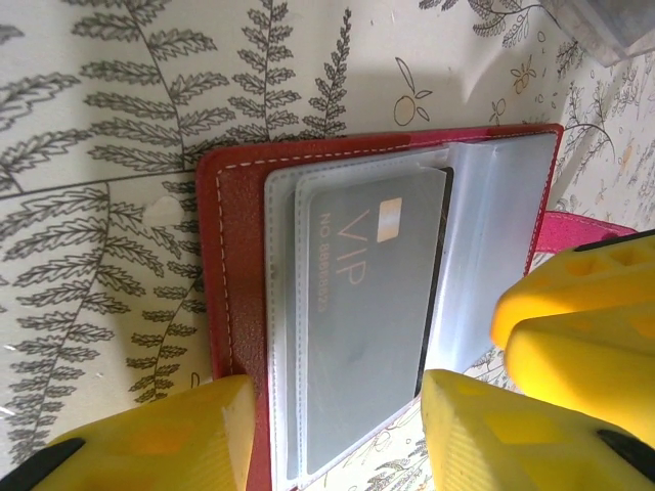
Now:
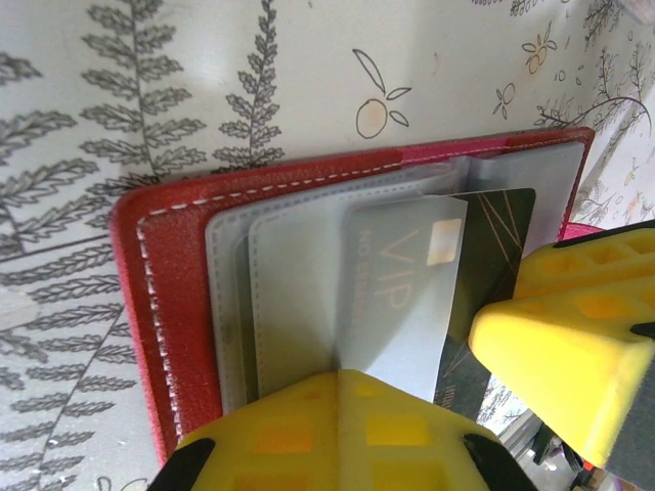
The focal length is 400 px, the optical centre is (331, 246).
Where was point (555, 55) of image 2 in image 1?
[535, 81]
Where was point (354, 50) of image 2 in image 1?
[396, 58]
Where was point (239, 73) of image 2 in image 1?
[325, 64]
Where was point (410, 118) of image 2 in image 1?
[430, 114]
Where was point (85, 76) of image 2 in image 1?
[239, 53]
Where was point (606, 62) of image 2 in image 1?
[574, 93]
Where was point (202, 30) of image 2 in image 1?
[307, 31]
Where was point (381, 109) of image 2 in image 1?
[411, 105]
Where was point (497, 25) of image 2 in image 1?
[493, 52]
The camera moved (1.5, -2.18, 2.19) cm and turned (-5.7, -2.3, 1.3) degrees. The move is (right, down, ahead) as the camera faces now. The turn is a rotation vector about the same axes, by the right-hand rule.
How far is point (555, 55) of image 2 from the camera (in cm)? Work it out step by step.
In image 1: (535, 81)
Lens distortion: small
Corrected for the turn = (535, 81) rotated by (5.7, 2.3, -1.3) degrees = (562, 23)
Disparity in y = 23 - 55 = -32 px
Pixels from centre = 23 - 246 = -223 px
Depth = (focal length * move down - pixels from centre * move ahead) / disparity = (400 * (-2.18) - (-223) * 2.19) / (-32) = (-872 - (-488.37)) / (-32) = -383.63 / (-32) = 12.0 cm
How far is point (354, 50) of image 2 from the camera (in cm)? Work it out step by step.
In image 1: (396, 58)
Lens distortion: small
Corrected for the turn = (396, 58) rotated by (5.7, 2.3, -1.3) degrees = (412, 3)
Disparity in x = 412 - 354 = 58 px
Pixels from centre = 412 - 331 = 81 px
Depth = (focal length * move right - pixels from centre * move ahead) / disparity = (400 * 1.5 - 81 * 2.19) / 58 = (600 - 177.39) / 58 = 422.61 / 58 = 7.3 cm
